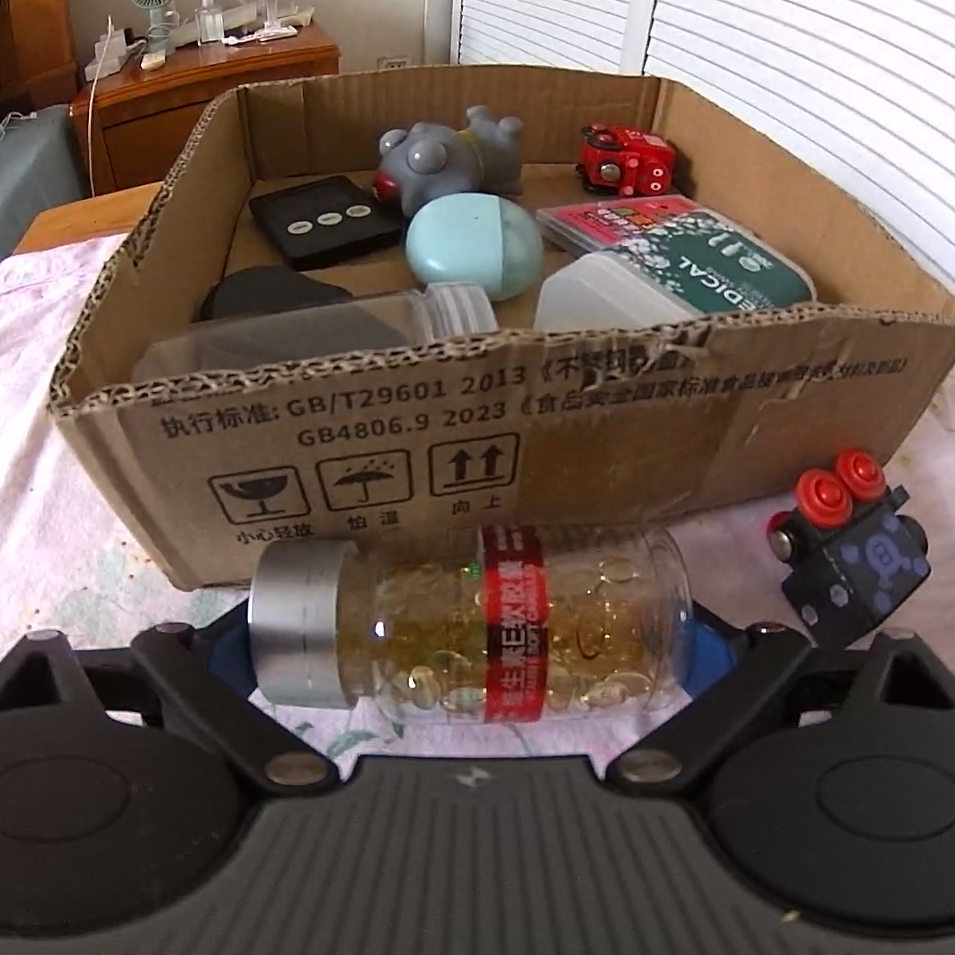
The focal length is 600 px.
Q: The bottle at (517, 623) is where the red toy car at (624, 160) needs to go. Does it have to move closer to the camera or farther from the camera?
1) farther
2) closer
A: 2) closer
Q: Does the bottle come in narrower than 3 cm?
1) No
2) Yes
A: 1) No
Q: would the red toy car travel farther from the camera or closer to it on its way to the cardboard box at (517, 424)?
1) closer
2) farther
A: 1) closer
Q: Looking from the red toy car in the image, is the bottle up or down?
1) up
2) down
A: 2) down
